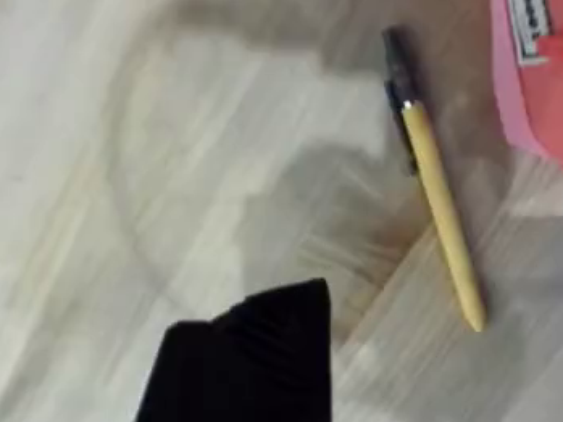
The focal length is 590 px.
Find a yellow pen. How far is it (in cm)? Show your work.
Location: (437, 208)
Edge pixels: (388, 30), (473, 329)
Apparent span = √((473 − 388)² + (329 − 30)²) = 311 px
Actual span ≈ 14.3 cm
Distance = focal length × actual span ÷ apparent span = 590 × 14.3 ÷ 311 = 27.1 cm
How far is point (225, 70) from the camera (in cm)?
26.7
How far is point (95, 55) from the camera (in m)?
0.269
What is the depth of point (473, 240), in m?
0.279
